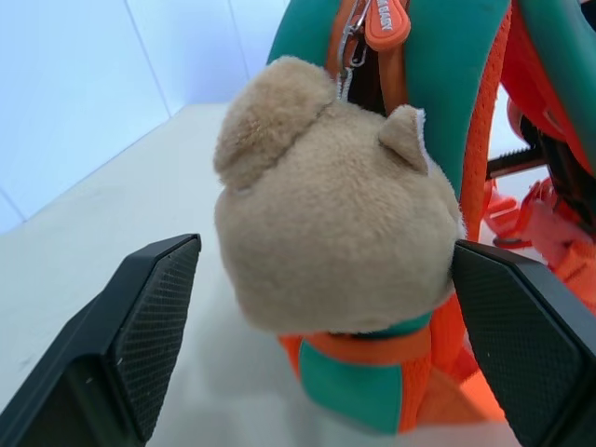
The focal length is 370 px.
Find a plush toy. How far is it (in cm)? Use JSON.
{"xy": [340, 223], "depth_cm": 9.0}
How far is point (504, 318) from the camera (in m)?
0.077
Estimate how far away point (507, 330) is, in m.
0.076
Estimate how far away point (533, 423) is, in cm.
6.9
